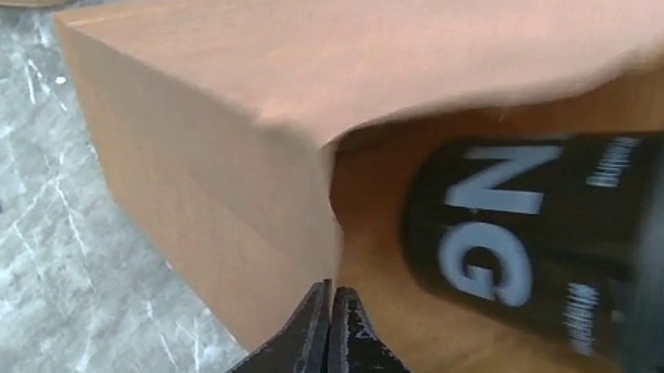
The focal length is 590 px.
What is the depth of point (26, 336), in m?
0.352
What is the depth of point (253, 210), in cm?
16.9
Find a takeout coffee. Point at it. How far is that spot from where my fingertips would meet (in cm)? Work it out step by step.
Where the fingertips would meet: at (336, 299), depth ≈ 14.9 cm
Takeout coffee: at (594, 241), depth ≈ 16.7 cm
Forward = object depth − fingertip depth = 16.7 − 14.9 = 1.8 cm
Right of the fingertips ≈ 7.3 cm
Down from the fingertips ≈ -1.4 cm
Total distance = √(forward² + right² + down²) = √(1.8² + 7.3² + (-1.4)²) = 7.6 cm
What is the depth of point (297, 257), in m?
0.155
